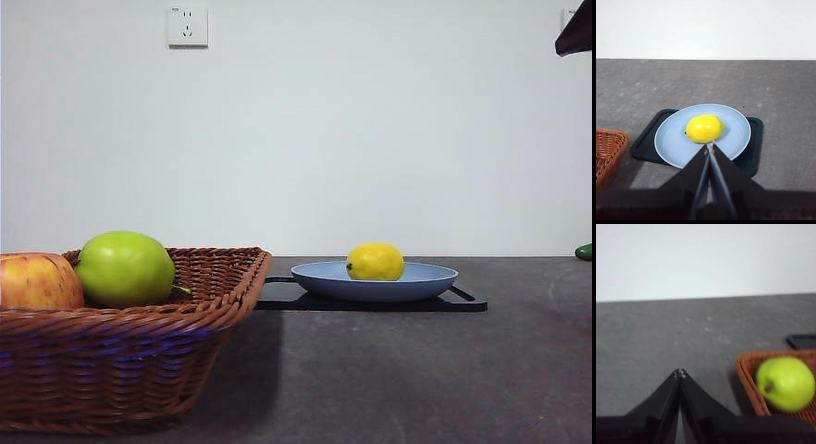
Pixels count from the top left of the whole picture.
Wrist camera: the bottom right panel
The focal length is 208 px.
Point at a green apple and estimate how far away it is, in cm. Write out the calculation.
Pixel: (785, 383)
Edge pixels: (785, 356), (785, 411)
Span in the image = 411 - 356 = 55 px
Physical span: about 7.4 cm
Depth = focal length * physical span / span in the image = 208 * 7.4 / 55 = 28.0 cm
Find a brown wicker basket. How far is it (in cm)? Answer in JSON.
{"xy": [745, 371], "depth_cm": 29.8}
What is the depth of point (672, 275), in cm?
75.5
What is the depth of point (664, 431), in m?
0.082
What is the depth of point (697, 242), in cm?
70.6
